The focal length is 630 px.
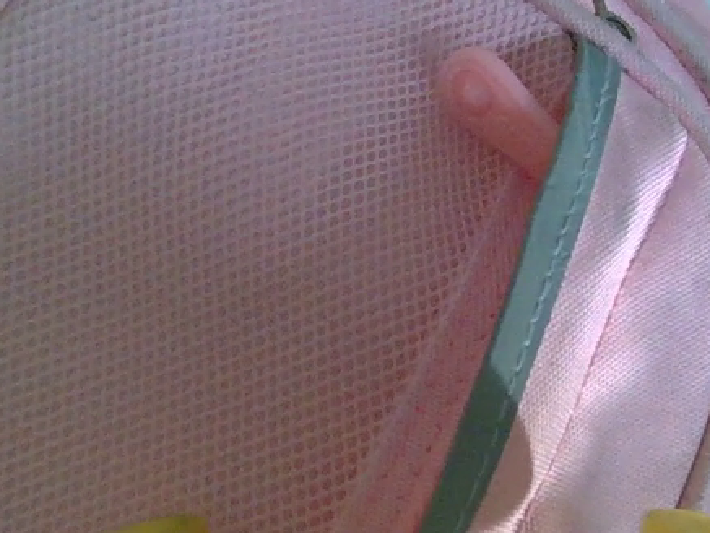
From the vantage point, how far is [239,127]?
102 mm

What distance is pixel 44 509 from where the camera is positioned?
8.9 cm

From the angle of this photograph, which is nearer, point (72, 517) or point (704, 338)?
point (72, 517)

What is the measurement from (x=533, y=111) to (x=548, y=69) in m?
0.011

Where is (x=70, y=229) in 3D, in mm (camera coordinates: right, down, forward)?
(-41, -5, 96)

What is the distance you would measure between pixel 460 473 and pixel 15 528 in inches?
2.42

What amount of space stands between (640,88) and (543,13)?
2.2 cm

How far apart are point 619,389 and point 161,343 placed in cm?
7.5

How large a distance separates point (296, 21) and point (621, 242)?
0.065 metres

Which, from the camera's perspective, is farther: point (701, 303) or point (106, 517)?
point (701, 303)

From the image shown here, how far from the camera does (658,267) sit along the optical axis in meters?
0.110

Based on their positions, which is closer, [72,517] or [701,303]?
[72,517]

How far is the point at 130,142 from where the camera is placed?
0.324 ft

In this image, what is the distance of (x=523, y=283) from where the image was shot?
0.299ft

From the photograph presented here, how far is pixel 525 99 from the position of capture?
10.3 centimetres

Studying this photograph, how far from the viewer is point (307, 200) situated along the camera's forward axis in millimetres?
102

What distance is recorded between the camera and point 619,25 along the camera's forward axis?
11.9cm

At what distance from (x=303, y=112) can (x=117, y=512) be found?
0.066 m

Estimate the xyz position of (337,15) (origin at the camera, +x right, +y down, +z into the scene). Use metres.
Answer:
(-0.003, -0.041, 0.108)

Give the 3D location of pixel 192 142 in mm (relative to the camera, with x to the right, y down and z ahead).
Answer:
(-24, -19, 100)

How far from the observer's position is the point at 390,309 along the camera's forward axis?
0.100 meters
